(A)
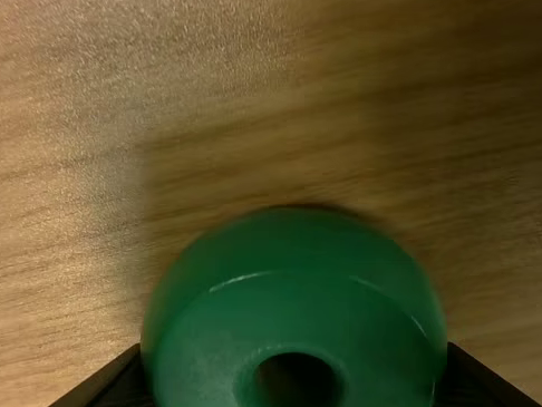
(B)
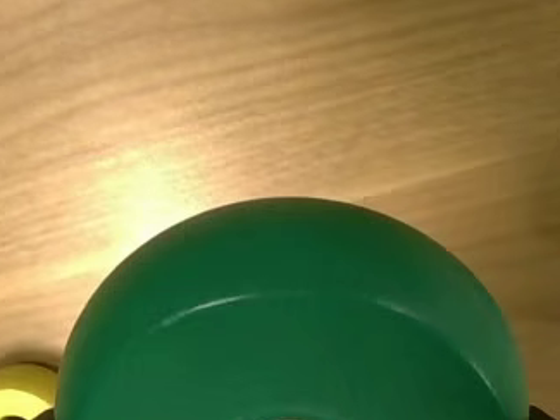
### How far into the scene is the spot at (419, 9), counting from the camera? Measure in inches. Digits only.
9.4

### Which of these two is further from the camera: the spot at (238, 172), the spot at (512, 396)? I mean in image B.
spot at (238, 172)

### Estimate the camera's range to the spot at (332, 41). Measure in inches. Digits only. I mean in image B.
9.5

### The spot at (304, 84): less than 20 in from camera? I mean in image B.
Yes

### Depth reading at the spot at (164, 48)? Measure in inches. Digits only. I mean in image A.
2.9

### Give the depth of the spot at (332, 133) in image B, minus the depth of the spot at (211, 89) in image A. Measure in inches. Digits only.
7.0

